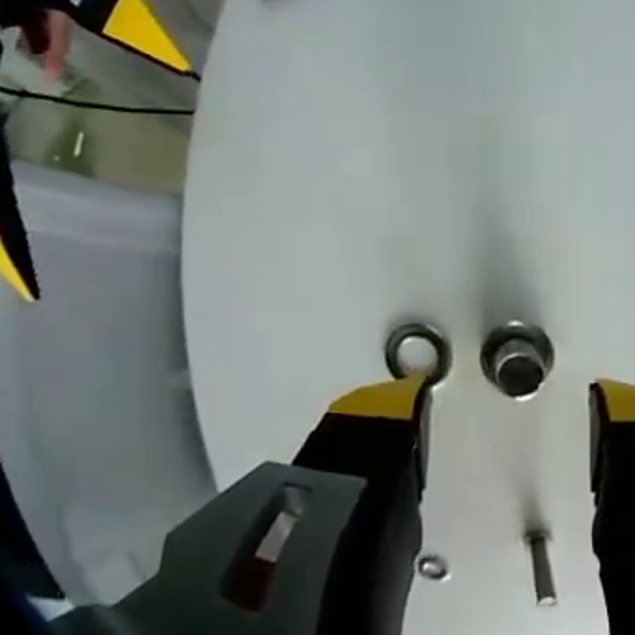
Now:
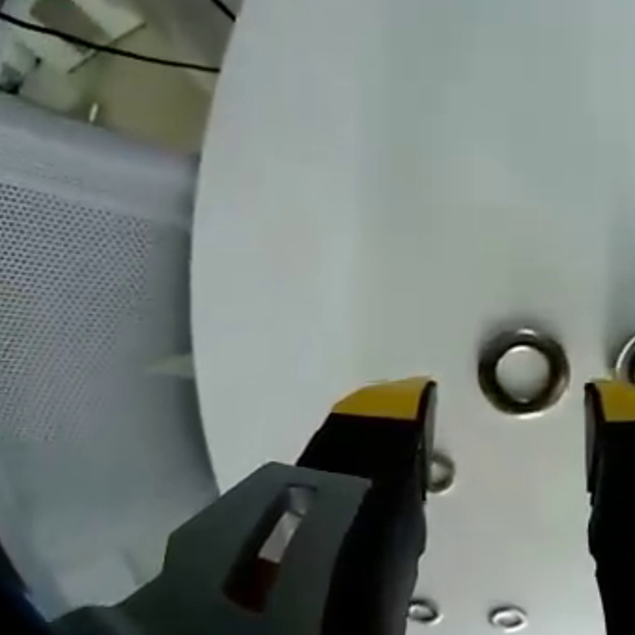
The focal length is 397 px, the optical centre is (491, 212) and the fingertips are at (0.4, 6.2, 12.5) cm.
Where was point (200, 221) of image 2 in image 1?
[187, 250]
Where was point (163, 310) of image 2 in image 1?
[160, 327]
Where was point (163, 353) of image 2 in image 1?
[162, 368]
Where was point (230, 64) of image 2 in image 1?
[199, 122]
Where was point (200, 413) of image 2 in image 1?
[197, 418]
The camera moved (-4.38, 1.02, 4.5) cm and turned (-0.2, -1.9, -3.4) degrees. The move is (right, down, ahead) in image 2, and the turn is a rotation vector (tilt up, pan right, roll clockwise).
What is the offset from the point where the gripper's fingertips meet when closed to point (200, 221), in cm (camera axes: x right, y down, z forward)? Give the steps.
Same point in image 1: (187, 250)
Lens distortion: too large to triangulate
Depth ≈ 17.2 cm
Right of the camera ≈ -15.7 cm
Down from the camera ≈ 0.5 cm
Offset = (right, down, depth) − fingertips = (-15.7, 0.5, 17.2) − (0.4, 6.2, 12.5) = (-16.1, -5.7, 4.7) cm
Would closing now pinch that exact spot? no
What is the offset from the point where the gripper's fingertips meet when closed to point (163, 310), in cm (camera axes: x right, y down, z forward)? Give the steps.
Same point in image 1: (160, 327)
Lens distortion: too large to triangulate
Depth ≈ 16.3 cm
Right of the camera ≈ -18.7 cm
Down from the camera ≈ 5.6 cm
Offset = (right, down, depth) − fingertips = (-18.7, 5.6, 16.3) − (0.4, 6.2, 12.5) = (-19.1, -0.6, 3.8) cm
Would closing now pinch that exact spot? no
